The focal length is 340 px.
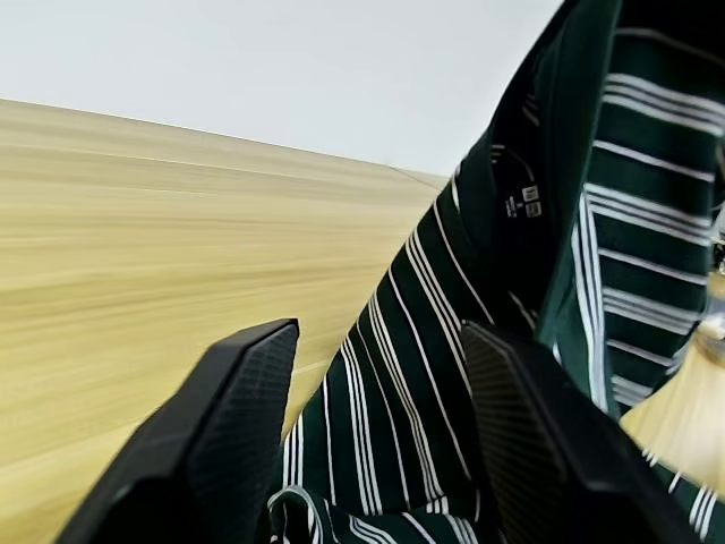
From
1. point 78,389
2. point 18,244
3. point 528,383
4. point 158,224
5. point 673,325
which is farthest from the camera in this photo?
point 158,224

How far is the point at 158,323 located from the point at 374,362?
144mm

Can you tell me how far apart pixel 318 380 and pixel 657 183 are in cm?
18.8

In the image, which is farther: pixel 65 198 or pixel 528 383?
pixel 65 198

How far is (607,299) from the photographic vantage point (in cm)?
12.4

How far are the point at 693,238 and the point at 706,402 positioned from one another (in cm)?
30.2

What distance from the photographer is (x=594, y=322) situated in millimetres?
125

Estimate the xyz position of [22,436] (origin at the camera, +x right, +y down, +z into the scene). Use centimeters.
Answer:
(-14.5, 5.9, 14.1)

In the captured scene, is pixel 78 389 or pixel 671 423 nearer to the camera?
pixel 78 389

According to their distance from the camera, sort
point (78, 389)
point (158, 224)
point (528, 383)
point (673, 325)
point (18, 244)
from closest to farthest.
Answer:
1. point (528, 383)
2. point (673, 325)
3. point (78, 389)
4. point (18, 244)
5. point (158, 224)

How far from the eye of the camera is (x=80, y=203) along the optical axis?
320 mm

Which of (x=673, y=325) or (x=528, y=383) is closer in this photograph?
(x=528, y=383)

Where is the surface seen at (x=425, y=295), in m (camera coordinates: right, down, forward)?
(0.026, 0.000, 0.157)

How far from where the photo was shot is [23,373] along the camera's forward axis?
16.5cm

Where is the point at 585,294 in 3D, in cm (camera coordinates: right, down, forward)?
(7.7, 0.0, 12.2)

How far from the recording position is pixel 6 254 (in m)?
0.23

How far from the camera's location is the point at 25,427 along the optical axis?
144 millimetres

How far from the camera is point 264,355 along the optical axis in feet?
0.26

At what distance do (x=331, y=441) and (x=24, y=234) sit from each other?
0.28m

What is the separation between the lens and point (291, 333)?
3.82 inches

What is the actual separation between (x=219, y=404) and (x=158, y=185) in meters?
0.44

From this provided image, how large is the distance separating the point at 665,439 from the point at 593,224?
0.771 ft

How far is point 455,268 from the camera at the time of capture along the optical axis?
14.6 centimetres
